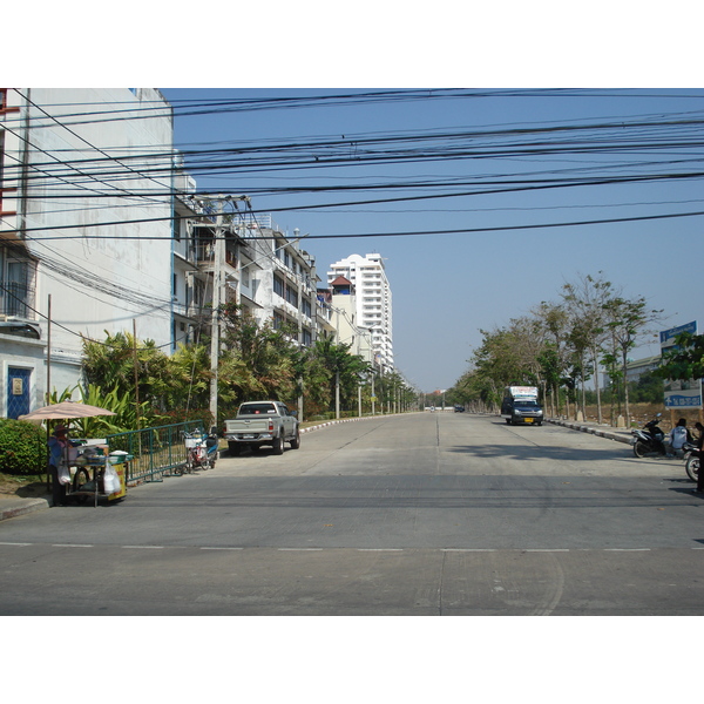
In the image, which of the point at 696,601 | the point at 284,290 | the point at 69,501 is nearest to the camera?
the point at 696,601

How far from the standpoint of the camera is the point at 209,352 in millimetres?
33188

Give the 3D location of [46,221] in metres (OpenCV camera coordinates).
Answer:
(-12.05, -5.16, 26.64)

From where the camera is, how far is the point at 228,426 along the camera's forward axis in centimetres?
2433

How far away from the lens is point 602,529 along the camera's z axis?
1100 cm

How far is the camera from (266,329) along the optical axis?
36344 mm

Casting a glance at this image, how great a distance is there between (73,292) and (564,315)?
2889 cm

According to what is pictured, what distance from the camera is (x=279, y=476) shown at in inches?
740

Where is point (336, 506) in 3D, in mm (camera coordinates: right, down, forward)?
(-324, 3157, 13828)

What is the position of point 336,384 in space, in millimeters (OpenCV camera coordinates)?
(-1378, 2806, 58781)

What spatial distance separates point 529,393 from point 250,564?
38276 mm

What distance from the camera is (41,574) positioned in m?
8.49

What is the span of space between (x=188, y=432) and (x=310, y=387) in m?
26.3

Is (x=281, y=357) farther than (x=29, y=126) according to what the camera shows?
Yes

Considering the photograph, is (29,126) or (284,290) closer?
(29,126)

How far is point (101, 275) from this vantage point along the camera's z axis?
29.8 metres

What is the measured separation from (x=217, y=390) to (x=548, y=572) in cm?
2102

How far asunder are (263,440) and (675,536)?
16.3 m

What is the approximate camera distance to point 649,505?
13.3 m

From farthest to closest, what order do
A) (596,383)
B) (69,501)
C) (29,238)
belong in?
(596,383) > (29,238) > (69,501)

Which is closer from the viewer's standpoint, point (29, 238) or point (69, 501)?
point (69, 501)

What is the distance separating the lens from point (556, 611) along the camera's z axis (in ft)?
21.7

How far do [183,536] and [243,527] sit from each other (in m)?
1.12
